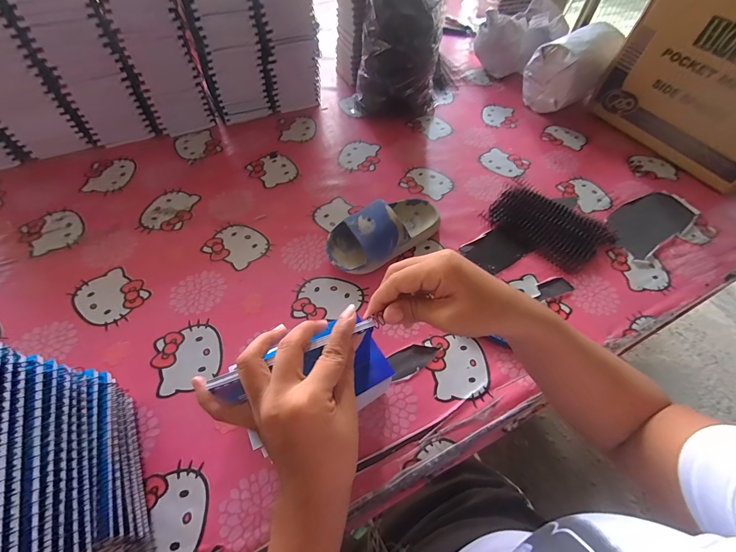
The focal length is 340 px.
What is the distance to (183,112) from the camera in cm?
59.6

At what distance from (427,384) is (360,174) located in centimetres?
36.5

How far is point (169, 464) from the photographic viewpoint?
0.328 metres

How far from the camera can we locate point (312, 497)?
0.732ft

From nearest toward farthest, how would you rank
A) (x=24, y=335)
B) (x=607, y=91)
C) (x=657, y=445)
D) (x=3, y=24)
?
(x=657, y=445), (x=24, y=335), (x=3, y=24), (x=607, y=91)

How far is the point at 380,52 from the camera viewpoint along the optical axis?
1.901 ft

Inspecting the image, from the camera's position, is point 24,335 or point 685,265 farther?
point 685,265

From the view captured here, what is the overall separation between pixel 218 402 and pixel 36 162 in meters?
0.602

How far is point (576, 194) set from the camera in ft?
1.885

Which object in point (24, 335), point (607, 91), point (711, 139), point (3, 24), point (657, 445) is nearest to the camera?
point (657, 445)

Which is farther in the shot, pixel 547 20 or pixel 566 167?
pixel 547 20

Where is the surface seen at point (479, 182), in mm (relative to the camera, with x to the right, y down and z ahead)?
(188, -157, 577)

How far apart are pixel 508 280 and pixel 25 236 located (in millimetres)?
665

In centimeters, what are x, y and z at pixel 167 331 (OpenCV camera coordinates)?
(-23.7, 6.5, 40.5)

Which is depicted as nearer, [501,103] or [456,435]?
[456,435]

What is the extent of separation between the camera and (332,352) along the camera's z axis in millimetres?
249

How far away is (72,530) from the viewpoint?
21.9cm

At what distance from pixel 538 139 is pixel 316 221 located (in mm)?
473

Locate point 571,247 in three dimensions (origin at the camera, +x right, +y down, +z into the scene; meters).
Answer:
(0.291, -0.041, 0.491)

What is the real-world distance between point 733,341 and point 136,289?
2019 millimetres

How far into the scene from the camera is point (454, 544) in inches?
15.14

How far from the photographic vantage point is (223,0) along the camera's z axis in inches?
19.85

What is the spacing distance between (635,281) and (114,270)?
0.703 m
